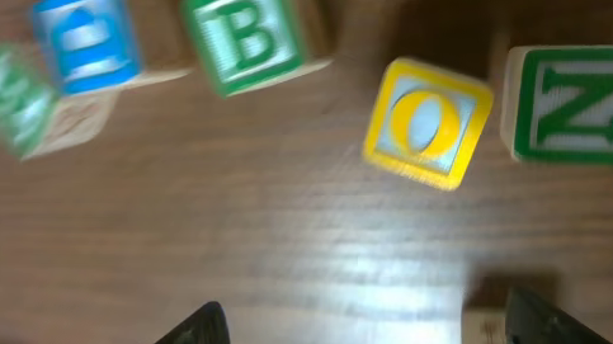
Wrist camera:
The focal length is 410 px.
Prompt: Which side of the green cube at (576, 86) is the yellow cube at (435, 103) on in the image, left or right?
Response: left

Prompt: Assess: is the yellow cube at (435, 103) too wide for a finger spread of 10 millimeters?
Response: Yes

